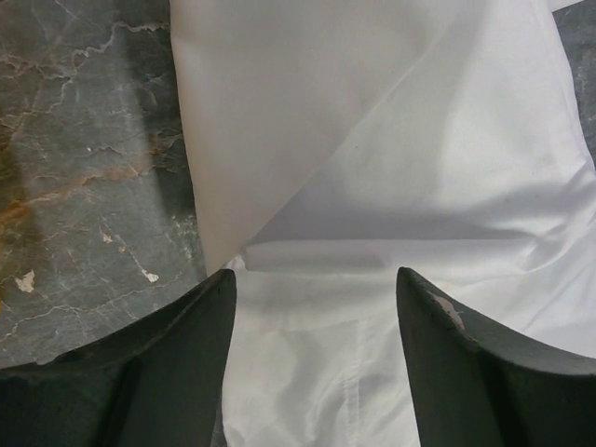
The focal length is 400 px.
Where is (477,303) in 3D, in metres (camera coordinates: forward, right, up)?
(0.215, 0.098, -0.044)

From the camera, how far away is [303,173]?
16.3 cm

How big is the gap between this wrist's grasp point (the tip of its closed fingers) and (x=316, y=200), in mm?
37

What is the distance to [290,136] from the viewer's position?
15.4 centimetres

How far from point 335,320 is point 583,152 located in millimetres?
138

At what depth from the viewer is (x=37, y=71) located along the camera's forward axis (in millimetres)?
133

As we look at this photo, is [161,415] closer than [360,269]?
Yes

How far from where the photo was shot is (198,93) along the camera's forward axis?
14.0cm

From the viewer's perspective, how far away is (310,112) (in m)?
0.150

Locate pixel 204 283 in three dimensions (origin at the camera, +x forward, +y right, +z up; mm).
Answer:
(125, -29, -18)

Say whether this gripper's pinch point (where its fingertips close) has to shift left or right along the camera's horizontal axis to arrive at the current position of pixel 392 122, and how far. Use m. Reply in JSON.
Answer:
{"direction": "right", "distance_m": 0.032}

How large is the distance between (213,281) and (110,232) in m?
0.064

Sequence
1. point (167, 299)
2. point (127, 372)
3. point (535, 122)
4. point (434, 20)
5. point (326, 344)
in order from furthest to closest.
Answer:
point (326, 344) → point (167, 299) → point (535, 122) → point (434, 20) → point (127, 372)

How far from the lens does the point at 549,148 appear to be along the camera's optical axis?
169 millimetres

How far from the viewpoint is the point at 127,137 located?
0.484 ft

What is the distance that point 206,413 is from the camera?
0.109m

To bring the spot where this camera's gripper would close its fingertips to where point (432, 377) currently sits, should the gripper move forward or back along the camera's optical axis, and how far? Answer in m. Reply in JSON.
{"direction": "back", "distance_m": 0.052}

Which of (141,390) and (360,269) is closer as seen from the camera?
(141,390)

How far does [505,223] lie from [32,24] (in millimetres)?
201

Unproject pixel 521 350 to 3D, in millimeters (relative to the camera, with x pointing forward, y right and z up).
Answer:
(71, 41, -23)

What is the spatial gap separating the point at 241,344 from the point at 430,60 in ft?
0.506

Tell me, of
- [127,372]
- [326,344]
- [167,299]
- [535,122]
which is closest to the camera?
[127,372]

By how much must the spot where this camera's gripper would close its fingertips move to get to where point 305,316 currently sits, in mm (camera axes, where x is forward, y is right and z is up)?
(46, -2, -26)

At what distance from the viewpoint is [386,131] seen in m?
0.162

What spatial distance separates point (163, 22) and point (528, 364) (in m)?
0.138

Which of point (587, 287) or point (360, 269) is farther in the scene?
point (587, 287)

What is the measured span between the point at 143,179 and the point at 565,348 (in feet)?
0.884
